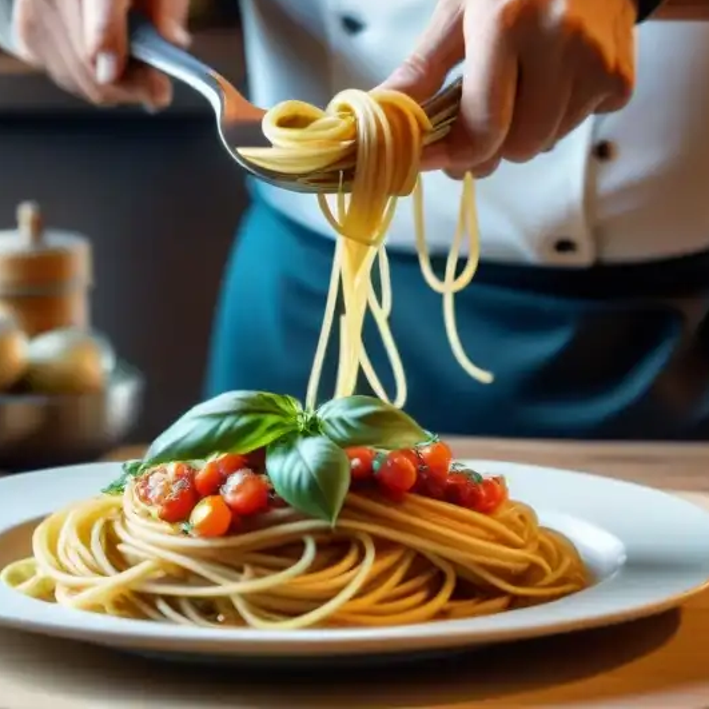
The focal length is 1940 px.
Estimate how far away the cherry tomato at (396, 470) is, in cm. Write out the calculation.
Edges: (396, 450), (396, 495)
Actual span ≈ 2.6 cm
Apparent span = 495 - 450 = 45 px
Distance from the camera = focal length × actual span / apparent span = 1940 × 2.6 / 45 = 112.1 cm
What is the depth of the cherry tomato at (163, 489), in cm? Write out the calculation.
Edges: (137, 493), (198, 493)
Actual span ≈ 3.5 cm
Apparent span = 198 - 137 = 61 px
Distance from the camera = focal length × actual span / apparent span = 1940 × 3.5 / 61 = 111.3 cm
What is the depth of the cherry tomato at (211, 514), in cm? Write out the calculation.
Edges: (189, 518), (233, 518)
Actual span ≈ 2.4 cm
Apparent span = 233 - 189 = 44 px
Distance from the camera = focal length × actual span / apparent span = 1940 × 2.4 / 44 = 105.8 cm
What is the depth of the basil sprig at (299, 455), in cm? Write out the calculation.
Edges: (135, 474), (429, 435)
Actual span ≈ 16.2 cm
Apparent span = √((429 - 135)² + (474 - 435)²) = 297 px
Distance from the camera = focal length × actual span / apparent span = 1940 × 16.2 / 297 = 105.8 cm
